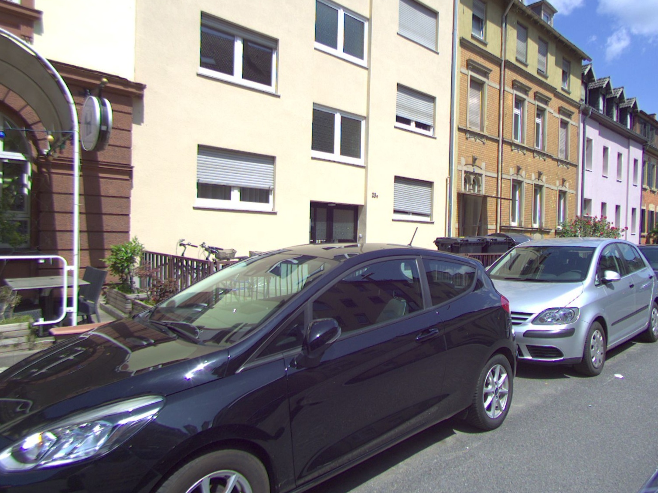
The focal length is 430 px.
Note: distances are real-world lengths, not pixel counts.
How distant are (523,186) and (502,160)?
2059mm

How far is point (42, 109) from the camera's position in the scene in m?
6.57

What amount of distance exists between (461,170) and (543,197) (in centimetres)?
641

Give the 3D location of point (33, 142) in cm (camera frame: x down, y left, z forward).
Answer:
(-168, 494, 730)

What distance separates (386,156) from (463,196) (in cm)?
404

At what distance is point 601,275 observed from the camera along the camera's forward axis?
5.44m

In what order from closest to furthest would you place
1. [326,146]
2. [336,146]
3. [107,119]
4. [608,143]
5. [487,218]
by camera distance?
[107,119] → [336,146] → [326,146] → [487,218] → [608,143]

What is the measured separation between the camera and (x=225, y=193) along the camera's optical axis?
10011mm

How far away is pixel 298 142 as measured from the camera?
35.3ft

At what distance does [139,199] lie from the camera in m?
8.47

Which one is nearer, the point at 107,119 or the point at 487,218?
the point at 107,119

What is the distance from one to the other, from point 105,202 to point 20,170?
56.1 inches

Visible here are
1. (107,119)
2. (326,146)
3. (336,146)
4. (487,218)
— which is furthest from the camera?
(487,218)

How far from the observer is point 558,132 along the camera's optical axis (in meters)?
20.1

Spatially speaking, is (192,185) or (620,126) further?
(620,126)

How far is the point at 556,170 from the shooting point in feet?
65.8

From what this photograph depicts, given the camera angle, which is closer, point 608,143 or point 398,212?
point 398,212

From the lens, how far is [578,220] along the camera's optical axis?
2001 centimetres

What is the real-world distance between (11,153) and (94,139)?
65.3 inches

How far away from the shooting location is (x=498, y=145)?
54.9 ft

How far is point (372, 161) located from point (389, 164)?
721 mm

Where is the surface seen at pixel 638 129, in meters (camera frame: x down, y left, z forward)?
(-6.92, -19.03, 26.10)

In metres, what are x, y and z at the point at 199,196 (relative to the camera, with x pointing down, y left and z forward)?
(-1.07, 2.86, 9.57)
